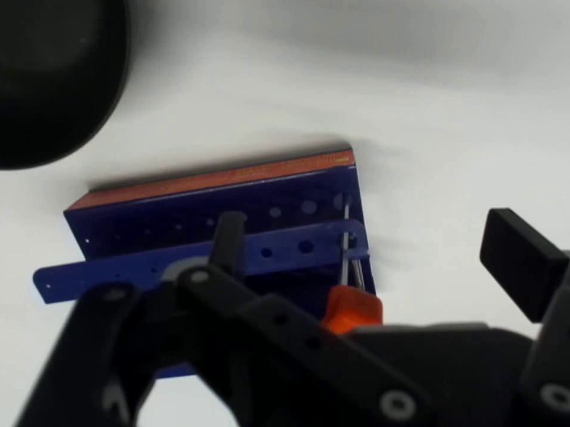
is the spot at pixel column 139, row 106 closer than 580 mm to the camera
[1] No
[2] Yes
2
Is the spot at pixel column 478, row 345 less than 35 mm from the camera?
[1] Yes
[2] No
2
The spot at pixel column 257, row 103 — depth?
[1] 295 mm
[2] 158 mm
1
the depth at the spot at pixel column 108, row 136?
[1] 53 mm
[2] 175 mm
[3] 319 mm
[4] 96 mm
3
